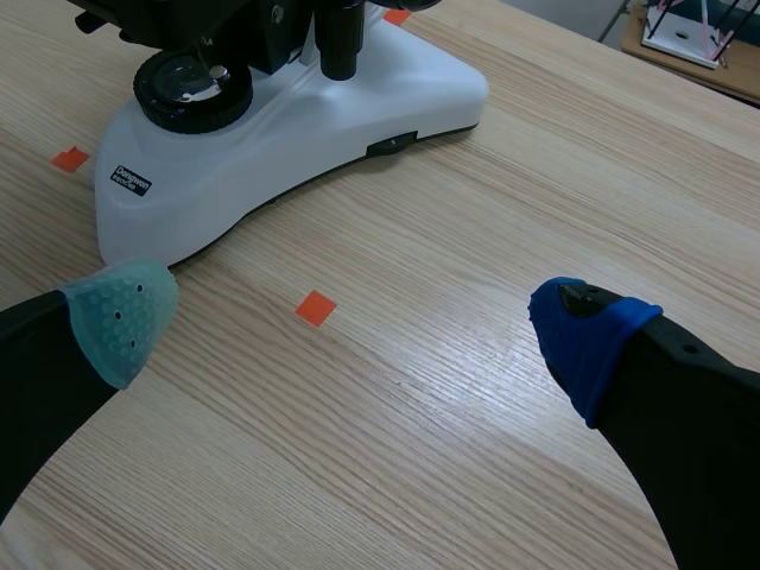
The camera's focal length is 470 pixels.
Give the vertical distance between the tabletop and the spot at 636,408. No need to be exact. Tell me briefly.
Measured up from the tabletop, the spot at 636,408 is at 20 cm.
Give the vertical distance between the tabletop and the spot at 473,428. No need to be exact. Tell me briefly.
Relative to the tabletop, the height of the spot at 473,428 is 0 cm.
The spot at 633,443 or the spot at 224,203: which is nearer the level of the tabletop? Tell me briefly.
Of the spot at 633,443 and the spot at 224,203, the spot at 224,203 is lower.
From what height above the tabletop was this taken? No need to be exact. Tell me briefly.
The lens's height over the tabletop is 28 cm.
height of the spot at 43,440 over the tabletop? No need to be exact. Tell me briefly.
Measured up from the tabletop, the spot at 43,440 is at 18 cm.
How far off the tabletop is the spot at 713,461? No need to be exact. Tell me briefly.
The spot at 713,461 is 21 cm above the tabletop.
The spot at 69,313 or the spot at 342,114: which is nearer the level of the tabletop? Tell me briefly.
The one that's lower is the spot at 342,114.
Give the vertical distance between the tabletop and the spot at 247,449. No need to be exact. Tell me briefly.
The spot at 247,449 is 0 cm above the tabletop.
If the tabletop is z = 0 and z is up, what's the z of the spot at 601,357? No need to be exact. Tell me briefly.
The spot at 601,357 is 19 cm above the tabletop.
